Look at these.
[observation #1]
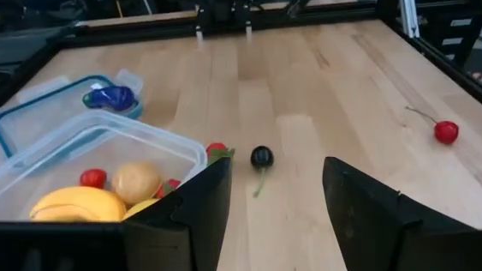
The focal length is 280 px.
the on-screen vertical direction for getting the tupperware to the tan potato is down
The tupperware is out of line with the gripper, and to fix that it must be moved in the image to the right.
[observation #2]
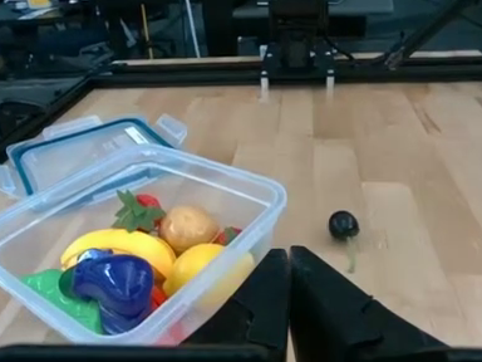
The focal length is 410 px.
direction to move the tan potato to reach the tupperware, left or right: left
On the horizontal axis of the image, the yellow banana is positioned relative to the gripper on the left.
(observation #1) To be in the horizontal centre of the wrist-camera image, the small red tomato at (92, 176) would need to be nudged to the right.
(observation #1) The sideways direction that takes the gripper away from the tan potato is right.
